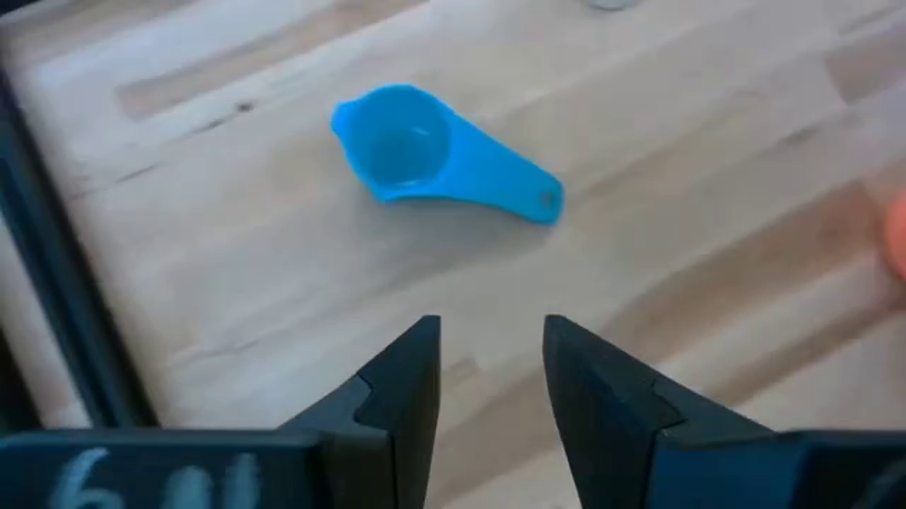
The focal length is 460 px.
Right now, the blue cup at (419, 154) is 6.7 in from the gripper tips.
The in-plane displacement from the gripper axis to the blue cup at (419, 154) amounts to 1.2 in left and 0.9 in up.
